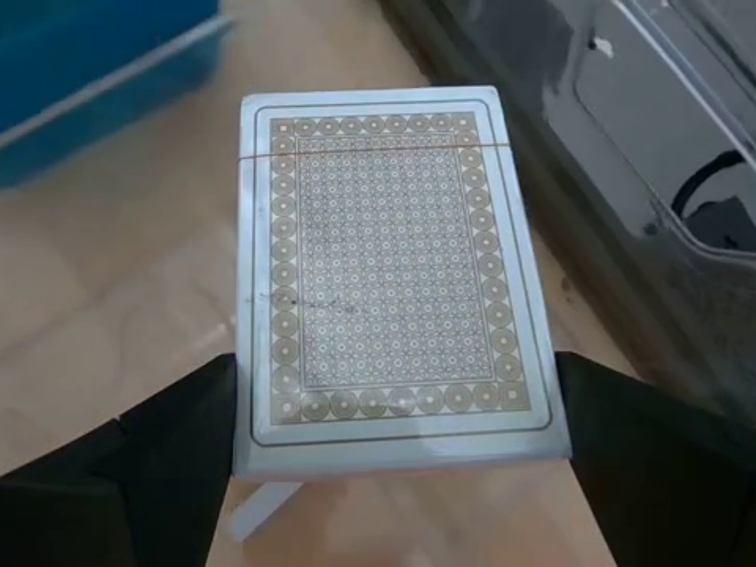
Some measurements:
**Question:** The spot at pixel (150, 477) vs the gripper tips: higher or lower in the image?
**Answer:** In the image, the spot at pixel (150, 477) appears lower than the gripper tips.

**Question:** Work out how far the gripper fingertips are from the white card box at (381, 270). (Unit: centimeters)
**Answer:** That's about 2.2 centimeters.

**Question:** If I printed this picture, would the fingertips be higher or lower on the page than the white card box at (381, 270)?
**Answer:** In the picture, the fingertips appear lower than the white card box at (381, 270).

